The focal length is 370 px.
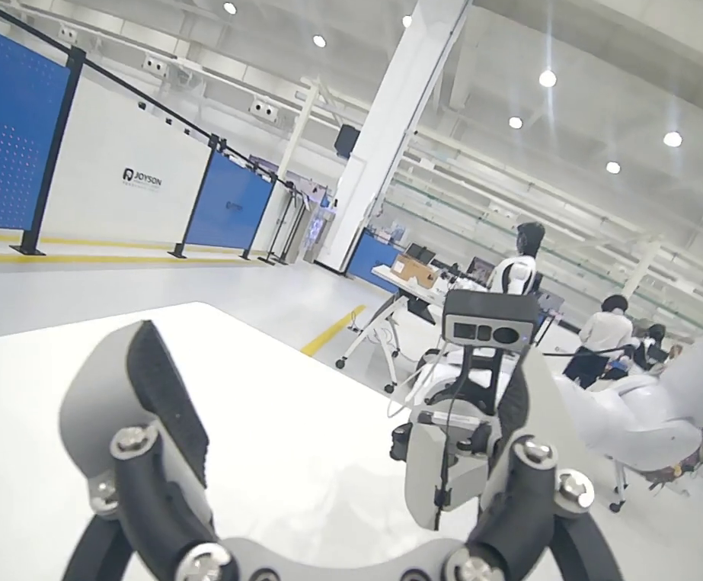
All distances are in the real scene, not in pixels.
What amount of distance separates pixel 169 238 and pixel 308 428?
3.168 meters

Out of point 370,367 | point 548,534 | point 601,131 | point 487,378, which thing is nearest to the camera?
point 548,534

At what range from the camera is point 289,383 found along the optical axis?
2.103ft

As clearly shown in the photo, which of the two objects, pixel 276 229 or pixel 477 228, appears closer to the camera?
pixel 276 229

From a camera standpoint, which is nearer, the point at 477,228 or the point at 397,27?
the point at 397,27

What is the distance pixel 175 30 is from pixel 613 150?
6035 millimetres

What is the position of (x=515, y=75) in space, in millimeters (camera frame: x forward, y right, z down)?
(4514, 1917, -2520)

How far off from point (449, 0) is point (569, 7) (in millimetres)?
1080

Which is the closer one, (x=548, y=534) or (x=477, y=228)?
(x=548, y=534)

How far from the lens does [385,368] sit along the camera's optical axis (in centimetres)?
288.2

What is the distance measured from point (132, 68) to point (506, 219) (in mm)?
5577

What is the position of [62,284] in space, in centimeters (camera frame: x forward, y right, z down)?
(191.2, -159.1, -4.1)

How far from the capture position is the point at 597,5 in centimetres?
306.6

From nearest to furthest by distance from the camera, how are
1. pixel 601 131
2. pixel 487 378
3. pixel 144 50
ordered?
pixel 487 378 → pixel 601 131 → pixel 144 50

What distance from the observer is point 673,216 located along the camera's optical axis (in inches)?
194.97

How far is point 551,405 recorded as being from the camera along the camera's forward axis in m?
0.095

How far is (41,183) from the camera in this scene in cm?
193.8

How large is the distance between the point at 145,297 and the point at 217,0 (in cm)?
477.5

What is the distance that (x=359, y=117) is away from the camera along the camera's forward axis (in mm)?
5726

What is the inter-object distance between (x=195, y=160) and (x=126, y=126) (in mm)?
781

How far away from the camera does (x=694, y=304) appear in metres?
5.010

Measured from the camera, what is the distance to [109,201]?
8.035ft

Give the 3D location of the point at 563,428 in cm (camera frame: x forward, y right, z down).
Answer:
(8.9, 5.3, 3.5)
